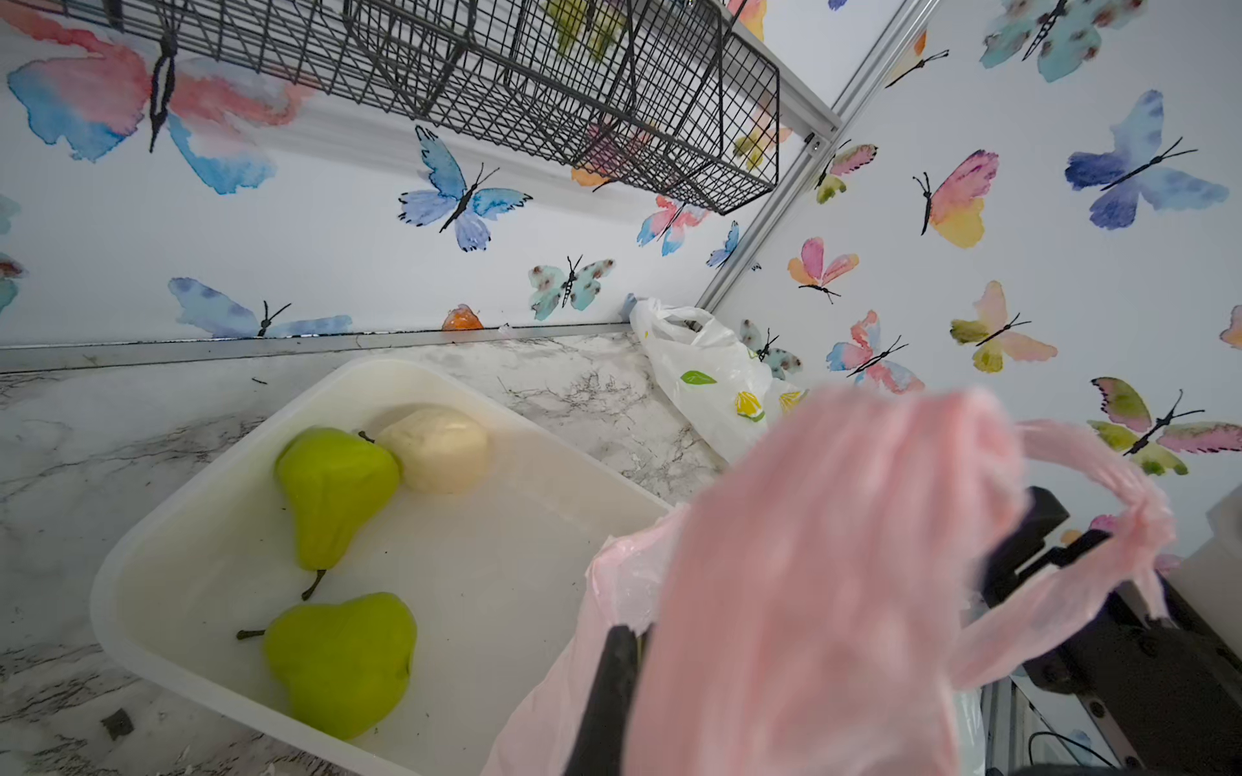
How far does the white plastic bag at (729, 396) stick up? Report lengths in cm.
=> It's 10.3cm tall.
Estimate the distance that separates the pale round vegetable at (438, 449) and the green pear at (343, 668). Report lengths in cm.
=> About 14.8cm, straight-line.
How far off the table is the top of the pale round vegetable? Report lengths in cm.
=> Its top is 6.6cm up.
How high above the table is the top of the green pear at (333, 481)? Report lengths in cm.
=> Its top is 6.1cm up.
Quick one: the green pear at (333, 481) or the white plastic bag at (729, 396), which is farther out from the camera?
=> That would be the white plastic bag.
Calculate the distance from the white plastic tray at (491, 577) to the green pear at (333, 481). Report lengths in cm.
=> They're about 14.3cm apart.
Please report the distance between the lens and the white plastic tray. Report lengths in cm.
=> I'd estimate 37.2cm.
